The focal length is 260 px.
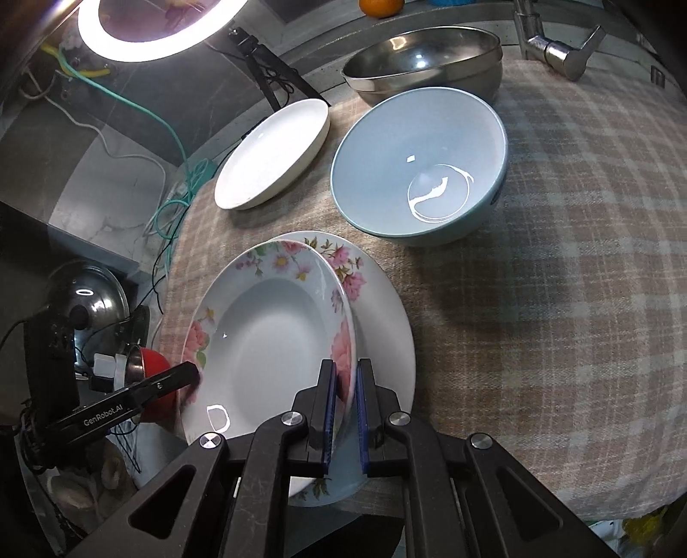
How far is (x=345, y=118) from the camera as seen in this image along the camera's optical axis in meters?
0.263

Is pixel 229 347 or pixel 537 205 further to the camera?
pixel 229 347

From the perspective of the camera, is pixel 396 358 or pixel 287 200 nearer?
pixel 396 358

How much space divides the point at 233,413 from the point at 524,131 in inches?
13.15

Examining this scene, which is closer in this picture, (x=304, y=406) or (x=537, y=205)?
(x=304, y=406)

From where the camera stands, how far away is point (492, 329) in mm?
137

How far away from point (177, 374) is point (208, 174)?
0.466m

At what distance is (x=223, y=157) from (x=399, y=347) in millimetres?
591

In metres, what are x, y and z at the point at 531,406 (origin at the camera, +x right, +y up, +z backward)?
(0.105, -0.061, -0.113)

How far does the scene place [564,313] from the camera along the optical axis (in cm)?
11.6

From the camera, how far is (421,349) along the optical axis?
156 millimetres

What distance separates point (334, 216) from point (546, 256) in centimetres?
16.7

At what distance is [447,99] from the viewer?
0.396ft

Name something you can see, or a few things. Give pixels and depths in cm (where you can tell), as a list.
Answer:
- large steel bowl (425, 60)
- light blue bowl (421, 168): 16.2 cm
- deep floral plate (266, 335): 19.2 cm
- plain white plate (273, 155): 30.7 cm

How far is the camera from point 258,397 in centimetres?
17.9

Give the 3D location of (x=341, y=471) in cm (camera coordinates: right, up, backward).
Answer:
(-0.2, -8.6, -11.2)

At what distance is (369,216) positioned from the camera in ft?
0.486

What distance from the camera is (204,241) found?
0.336 metres
